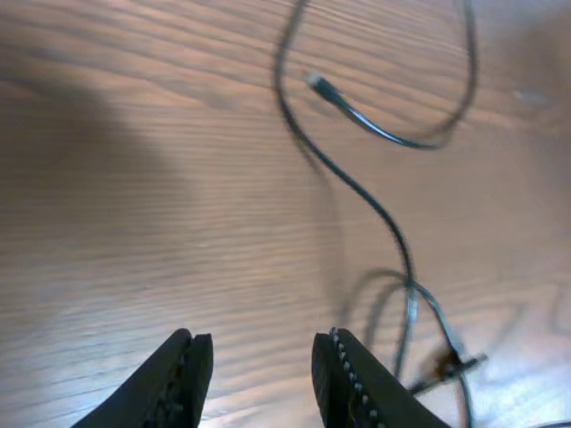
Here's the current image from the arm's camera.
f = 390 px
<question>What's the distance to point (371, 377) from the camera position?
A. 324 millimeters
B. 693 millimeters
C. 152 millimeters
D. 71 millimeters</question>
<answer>D</answer>
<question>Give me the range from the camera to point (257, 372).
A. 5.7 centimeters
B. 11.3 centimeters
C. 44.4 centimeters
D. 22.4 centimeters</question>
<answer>D</answer>
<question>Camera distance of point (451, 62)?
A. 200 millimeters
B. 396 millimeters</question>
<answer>B</answer>
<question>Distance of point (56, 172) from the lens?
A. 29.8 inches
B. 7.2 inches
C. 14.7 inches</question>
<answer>B</answer>
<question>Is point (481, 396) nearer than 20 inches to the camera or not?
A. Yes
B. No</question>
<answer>A</answer>
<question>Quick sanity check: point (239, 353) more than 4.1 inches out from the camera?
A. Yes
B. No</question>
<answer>A</answer>
